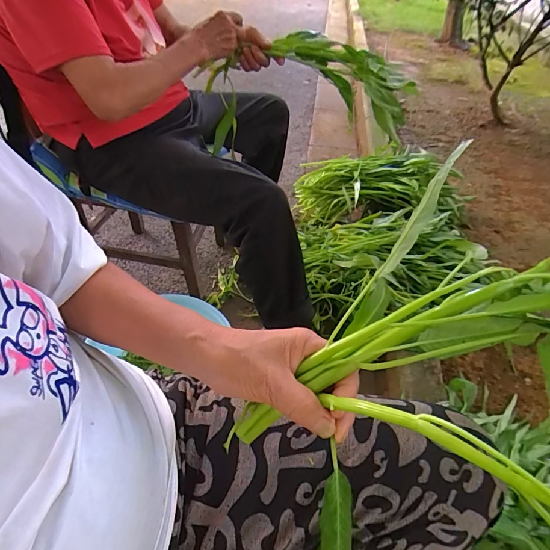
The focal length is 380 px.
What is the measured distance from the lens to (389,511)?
1.123 feet

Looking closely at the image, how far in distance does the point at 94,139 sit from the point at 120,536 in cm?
67.5

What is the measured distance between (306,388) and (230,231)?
0.500 meters

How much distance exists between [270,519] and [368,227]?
0.888 m

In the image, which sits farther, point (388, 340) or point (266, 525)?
point (266, 525)

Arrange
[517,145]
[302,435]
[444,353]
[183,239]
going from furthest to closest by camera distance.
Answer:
[517,145] > [183,239] > [302,435] > [444,353]

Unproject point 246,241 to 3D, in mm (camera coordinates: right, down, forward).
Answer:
(-55, -66, 736)

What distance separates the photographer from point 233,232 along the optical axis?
0.739 m

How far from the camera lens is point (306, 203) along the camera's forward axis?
135.4 cm

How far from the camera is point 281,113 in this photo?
1.056 m

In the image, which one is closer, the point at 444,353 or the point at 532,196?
the point at 444,353

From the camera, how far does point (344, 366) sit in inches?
11.09

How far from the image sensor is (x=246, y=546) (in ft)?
1.041

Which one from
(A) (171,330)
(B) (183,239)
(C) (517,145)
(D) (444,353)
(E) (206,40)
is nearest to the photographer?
(D) (444,353)

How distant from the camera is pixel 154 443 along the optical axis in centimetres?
32.1

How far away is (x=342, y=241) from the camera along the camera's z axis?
1.100m

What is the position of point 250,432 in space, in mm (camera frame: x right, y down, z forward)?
(-20, 128, 307)

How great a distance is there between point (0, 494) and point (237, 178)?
58.2 centimetres

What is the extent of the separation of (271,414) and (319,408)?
0.048m

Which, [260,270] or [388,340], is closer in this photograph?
[388,340]

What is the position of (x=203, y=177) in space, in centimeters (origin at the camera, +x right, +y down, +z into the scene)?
(-13.4, -18.2, 70.5)

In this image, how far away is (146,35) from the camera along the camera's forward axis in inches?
29.01

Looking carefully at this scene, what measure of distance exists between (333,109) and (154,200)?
5.473ft
